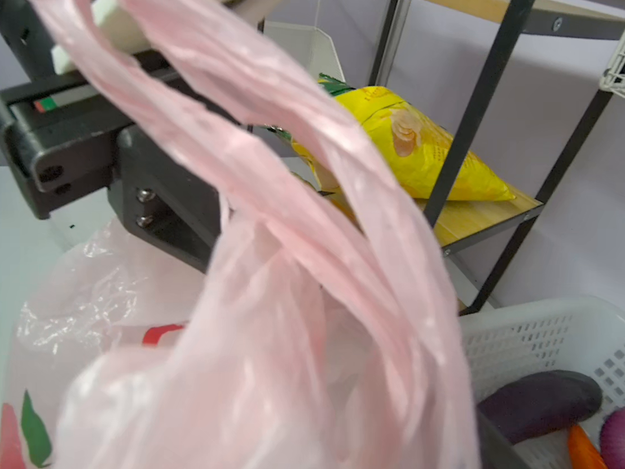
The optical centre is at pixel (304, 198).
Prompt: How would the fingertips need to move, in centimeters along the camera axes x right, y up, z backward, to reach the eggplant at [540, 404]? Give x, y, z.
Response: (22.8, -13.6, -26.6)

